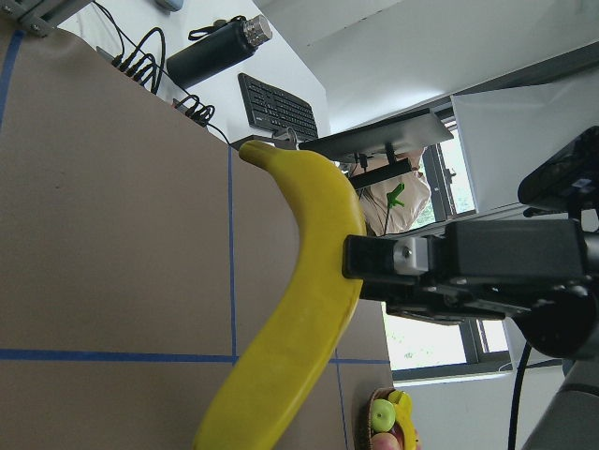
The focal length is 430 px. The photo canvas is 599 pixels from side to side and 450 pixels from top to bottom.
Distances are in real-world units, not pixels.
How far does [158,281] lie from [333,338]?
1.432ft

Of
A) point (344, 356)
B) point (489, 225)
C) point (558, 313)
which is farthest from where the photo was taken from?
point (344, 356)

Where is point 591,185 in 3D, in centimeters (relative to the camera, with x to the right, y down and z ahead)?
(19.6, -2.8, 29.0)

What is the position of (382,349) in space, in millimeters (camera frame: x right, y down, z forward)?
(255, 377, 1340)

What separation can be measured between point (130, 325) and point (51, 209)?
0.551 feet

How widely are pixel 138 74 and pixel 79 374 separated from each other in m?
0.51

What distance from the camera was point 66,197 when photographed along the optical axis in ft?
1.66

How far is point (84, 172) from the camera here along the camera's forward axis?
53.6 centimetres

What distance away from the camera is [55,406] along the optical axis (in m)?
0.44

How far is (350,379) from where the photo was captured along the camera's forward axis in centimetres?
108.1

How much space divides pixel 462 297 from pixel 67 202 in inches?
17.81

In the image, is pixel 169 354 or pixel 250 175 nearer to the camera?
pixel 169 354

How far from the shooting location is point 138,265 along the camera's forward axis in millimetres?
575

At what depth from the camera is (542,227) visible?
20.9cm

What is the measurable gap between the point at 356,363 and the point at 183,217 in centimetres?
67.2

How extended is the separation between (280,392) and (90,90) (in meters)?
0.52

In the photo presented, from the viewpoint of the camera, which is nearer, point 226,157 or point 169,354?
point 169,354

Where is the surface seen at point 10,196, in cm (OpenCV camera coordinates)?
(-29.9, -3.1, 44.8)

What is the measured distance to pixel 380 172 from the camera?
4.020 ft

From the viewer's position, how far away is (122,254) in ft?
1.83

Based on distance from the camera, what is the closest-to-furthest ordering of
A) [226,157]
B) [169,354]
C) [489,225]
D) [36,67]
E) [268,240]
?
1. [489,225]
2. [36,67]
3. [169,354]
4. [226,157]
5. [268,240]

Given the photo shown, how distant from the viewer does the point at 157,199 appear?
0.64 metres

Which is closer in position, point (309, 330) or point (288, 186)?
point (309, 330)
